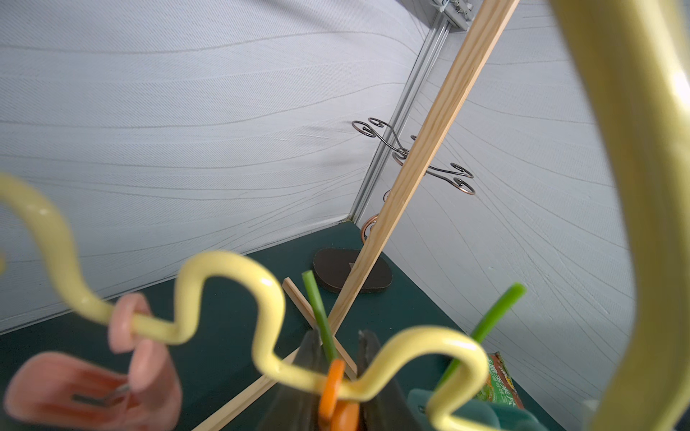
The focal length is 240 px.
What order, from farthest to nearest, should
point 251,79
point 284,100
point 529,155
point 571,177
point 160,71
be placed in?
point 529,155
point 571,177
point 284,100
point 251,79
point 160,71

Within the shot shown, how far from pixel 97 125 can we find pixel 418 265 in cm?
71.6

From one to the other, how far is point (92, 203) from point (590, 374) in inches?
36.05

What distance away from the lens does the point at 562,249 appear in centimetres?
48.6

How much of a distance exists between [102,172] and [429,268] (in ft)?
2.319

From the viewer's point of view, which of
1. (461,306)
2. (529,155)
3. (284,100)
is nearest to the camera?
(284,100)

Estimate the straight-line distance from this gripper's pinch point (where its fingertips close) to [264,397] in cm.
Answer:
35.4

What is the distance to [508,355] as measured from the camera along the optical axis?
23.22 inches

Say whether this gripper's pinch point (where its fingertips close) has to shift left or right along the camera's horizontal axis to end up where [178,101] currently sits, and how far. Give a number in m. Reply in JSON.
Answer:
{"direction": "left", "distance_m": 0.215}

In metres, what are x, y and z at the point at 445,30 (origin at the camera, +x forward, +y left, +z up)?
(0.550, -0.238, 0.381)

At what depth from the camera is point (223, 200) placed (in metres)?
0.455

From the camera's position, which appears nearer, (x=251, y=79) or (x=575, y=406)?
(x=251, y=79)

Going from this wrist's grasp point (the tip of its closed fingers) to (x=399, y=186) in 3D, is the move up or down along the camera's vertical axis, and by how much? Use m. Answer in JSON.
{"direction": "up", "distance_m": 0.077}

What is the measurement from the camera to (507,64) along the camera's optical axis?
49.6cm

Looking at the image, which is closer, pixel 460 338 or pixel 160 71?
pixel 460 338

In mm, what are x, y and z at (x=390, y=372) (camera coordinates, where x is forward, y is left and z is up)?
(67, -14, -42)

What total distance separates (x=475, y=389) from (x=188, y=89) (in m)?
0.396

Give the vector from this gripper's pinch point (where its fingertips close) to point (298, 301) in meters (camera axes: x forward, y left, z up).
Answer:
(0.389, 0.087, -0.124)

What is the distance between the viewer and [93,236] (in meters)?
0.342

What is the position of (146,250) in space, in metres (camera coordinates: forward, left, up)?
(0.404, 0.327, -0.066)

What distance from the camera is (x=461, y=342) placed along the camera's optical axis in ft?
0.201

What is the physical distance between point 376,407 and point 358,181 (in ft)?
2.278

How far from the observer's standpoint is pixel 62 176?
0.285m

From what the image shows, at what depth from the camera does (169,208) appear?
39.3 centimetres

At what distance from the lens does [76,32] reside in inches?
9.06

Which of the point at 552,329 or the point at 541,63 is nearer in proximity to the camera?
the point at 541,63

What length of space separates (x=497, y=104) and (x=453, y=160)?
0.457 feet
